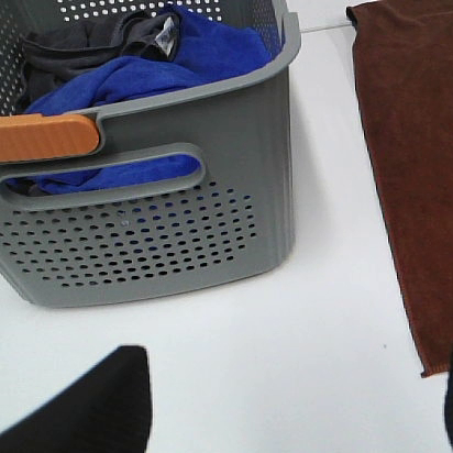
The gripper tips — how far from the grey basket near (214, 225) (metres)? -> 0.266 metres
